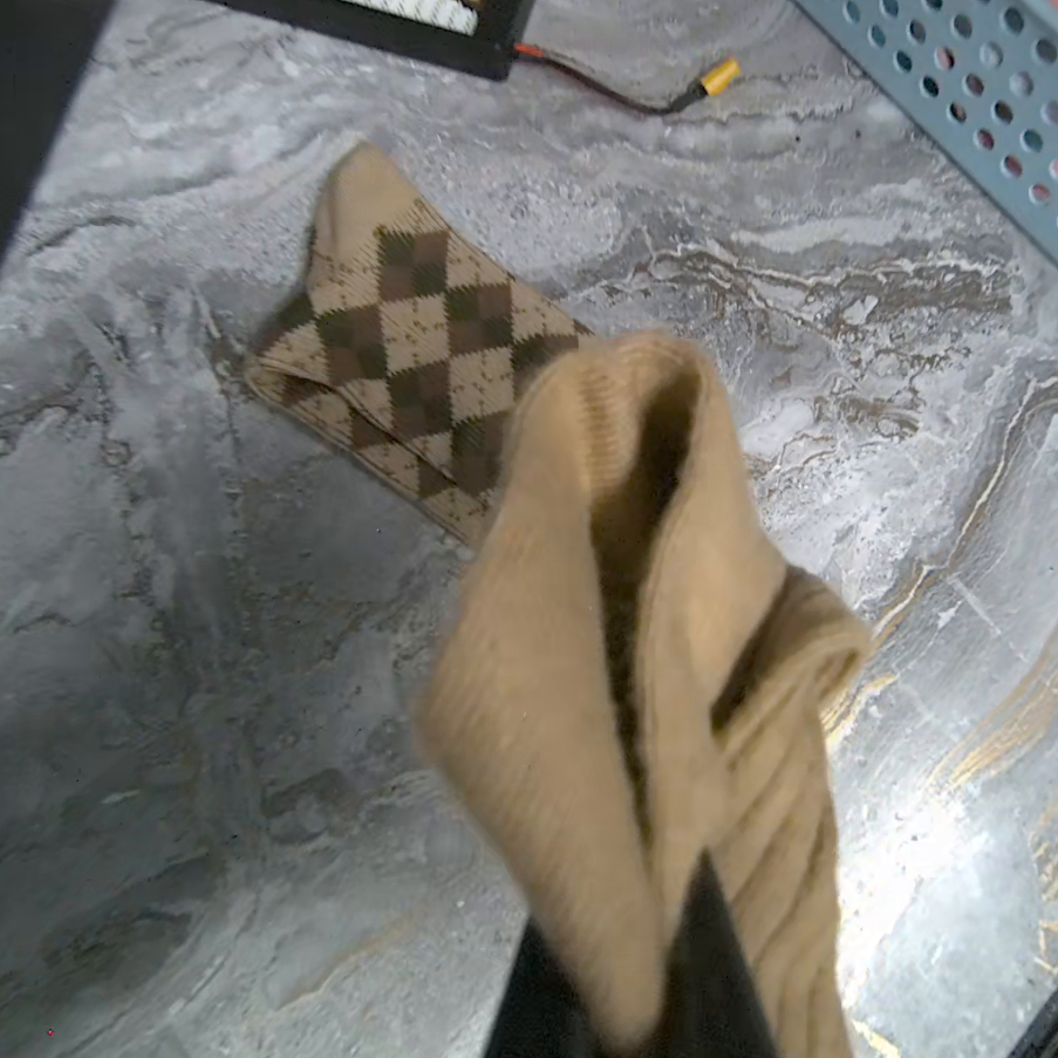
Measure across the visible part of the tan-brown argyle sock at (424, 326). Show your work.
Physical size ~ 8.4 cm
Edges: (337, 449), (480, 249)
Apparent size = sqrt((480 - 337)**2 + (449 - 249)**2) = 246 px
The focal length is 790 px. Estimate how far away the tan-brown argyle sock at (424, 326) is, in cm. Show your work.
Distance = focal length * physical size / apparent size = 790 * 8.4 / 246 = 27.0 cm
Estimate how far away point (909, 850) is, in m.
0.26
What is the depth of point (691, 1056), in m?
0.06
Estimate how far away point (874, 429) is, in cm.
29.5
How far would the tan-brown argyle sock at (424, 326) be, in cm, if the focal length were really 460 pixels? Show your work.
Distance = focal length * physical size / apparent size = 460 * 8.4 / 246 = 15.7 cm
